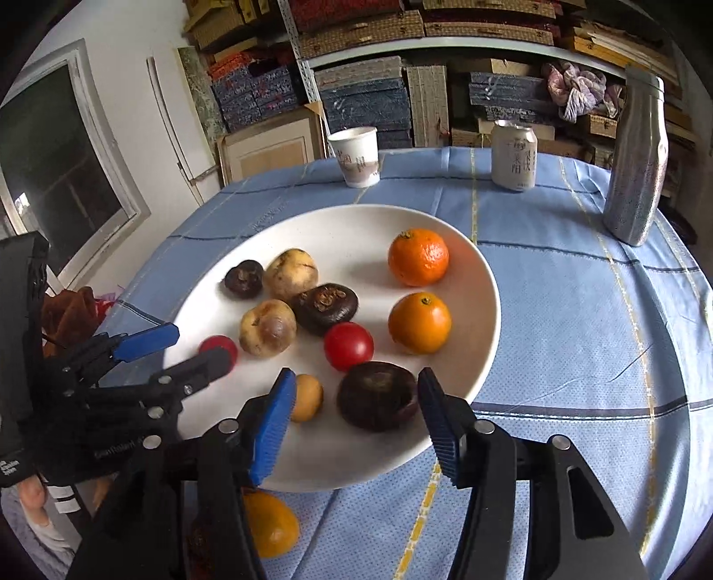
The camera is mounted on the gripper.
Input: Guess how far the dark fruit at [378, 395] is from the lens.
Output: 13.2 cm
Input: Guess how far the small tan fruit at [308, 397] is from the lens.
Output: 14.2 cm
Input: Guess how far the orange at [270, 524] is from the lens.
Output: 9.5 cm
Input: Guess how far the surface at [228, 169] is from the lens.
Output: 125.2 cm
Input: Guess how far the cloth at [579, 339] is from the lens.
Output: 15.1 cm
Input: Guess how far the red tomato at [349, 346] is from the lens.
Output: 15.5 cm
